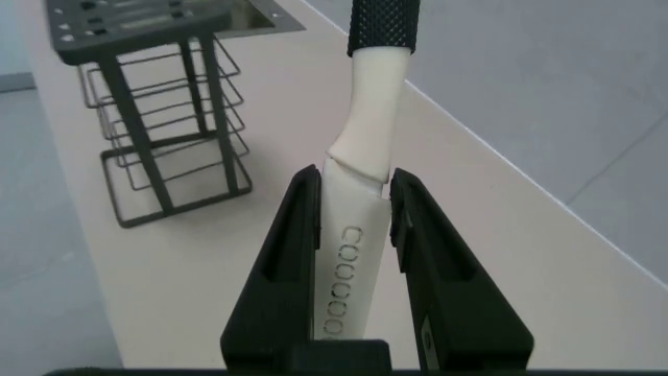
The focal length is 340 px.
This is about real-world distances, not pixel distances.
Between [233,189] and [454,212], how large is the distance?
0.276 metres

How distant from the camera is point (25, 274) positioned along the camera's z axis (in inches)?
40.62

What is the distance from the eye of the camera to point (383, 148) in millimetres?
109

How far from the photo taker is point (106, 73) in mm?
248

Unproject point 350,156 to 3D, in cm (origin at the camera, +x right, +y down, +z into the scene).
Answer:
(0.6, -1.0, 10.8)

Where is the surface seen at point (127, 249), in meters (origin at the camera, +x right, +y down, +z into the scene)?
(-0.210, 0.063, 0.350)

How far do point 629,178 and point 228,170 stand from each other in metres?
0.484

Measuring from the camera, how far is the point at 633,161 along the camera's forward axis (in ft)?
1.340

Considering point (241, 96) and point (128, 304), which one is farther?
point (241, 96)

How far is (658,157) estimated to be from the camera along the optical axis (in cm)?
38.7

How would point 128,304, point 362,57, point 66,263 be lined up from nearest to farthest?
1. point 362,57
2. point 128,304
3. point 66,263

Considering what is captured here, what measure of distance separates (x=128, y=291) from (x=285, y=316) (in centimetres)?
32.4

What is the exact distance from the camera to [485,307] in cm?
7.1

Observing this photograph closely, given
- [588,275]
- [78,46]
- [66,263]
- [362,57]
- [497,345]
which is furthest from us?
[66,263]

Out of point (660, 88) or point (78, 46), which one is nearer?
point (78, 46)

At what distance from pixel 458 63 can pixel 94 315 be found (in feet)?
3.732

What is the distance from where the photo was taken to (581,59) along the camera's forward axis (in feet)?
1.370

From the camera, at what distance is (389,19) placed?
3.86 inches

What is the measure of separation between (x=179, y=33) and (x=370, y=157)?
0.716 feet

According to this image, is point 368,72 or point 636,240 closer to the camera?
point 368,72

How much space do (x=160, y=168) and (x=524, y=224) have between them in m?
0.463

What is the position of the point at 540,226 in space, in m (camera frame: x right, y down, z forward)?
(0.271, 0.050, 0.441)

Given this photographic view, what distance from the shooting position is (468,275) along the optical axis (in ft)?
0.266
